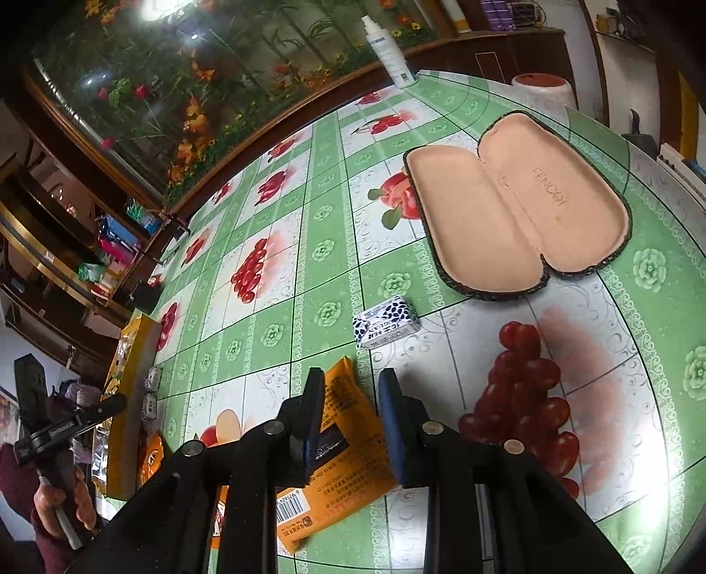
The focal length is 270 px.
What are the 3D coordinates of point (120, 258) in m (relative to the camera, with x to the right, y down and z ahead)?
(-1.690, -0.341, 1.451)

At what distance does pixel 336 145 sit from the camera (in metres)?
0.36

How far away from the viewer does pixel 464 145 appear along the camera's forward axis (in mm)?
213

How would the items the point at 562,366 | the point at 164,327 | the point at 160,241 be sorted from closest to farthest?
1. the point at 562,366
2. the point at 164,327
3. the point at 160,241

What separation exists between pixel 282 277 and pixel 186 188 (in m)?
1.42

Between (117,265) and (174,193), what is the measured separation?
874 millimetres

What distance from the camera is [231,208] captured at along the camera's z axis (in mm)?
460

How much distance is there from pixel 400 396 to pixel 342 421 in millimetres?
43

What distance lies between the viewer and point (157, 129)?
91.5cm

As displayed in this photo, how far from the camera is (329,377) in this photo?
14.5cm

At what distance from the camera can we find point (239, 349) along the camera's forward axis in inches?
8.77

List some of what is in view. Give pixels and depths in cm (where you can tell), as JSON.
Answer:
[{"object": "open tan glasses case", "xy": [516, 205]}, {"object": "blue-and-white candy", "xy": [385, 322], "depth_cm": 14.8}, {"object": "white spray bottle", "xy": [388, 48]}]

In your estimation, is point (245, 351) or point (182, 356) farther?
point (182, 356)

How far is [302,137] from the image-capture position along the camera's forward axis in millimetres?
480

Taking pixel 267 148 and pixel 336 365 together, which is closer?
pixel 336 365

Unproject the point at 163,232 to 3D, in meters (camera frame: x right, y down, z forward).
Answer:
(-1.105, -0.430, 1.299)

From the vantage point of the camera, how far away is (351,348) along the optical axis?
0.17 metres

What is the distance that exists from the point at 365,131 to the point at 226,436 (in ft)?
1.34
